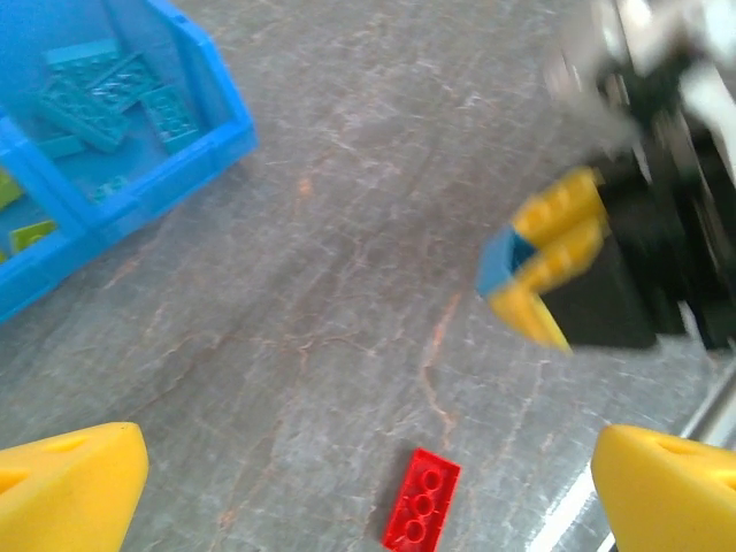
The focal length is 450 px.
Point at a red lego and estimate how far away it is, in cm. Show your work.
Pixel: (422, 505)
Endpoints: (399, 497), (447, 513)
Span in the image = sqrt((447 - 399)^2 + (513 - 497)^2) = 51 px
Real span ≈ 3.2 cm
Distance = focal length * real span / span in the image = 450 * 3.2 / 51 = 28.2 cm
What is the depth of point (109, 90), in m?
0.42
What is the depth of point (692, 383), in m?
0.36
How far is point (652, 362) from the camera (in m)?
0.36
